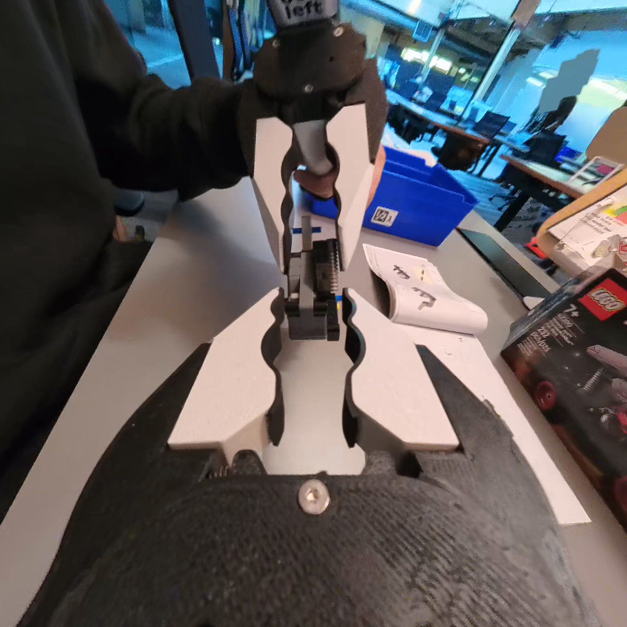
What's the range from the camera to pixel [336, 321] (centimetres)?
Around 16.2 centimetres.
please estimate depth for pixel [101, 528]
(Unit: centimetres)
Around 4.9 centimetres.
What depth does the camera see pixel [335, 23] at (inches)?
Around 6.7 inches.
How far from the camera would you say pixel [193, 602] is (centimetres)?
Around 3.8 centimetres.
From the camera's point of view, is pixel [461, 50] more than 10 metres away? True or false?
False.
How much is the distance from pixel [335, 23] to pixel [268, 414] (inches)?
Around 9.4 inches.
